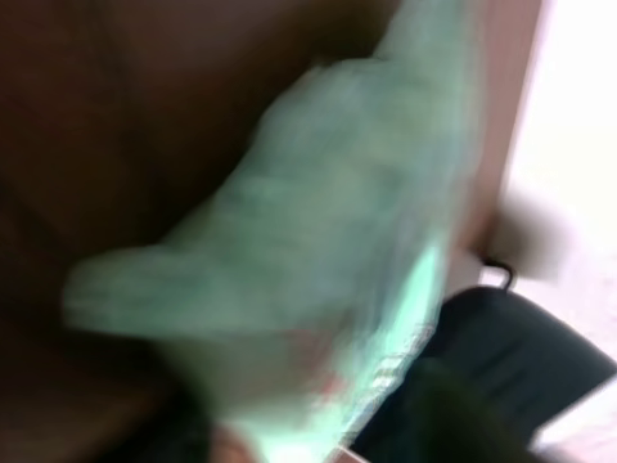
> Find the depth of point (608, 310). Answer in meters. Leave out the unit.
0.249
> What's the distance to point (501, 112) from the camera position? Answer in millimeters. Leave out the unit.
169
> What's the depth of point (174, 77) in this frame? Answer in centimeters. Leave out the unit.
5.6
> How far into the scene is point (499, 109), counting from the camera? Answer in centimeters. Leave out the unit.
16.6
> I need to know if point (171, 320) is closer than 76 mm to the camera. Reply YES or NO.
YES
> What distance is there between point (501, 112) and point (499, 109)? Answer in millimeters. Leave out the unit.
4
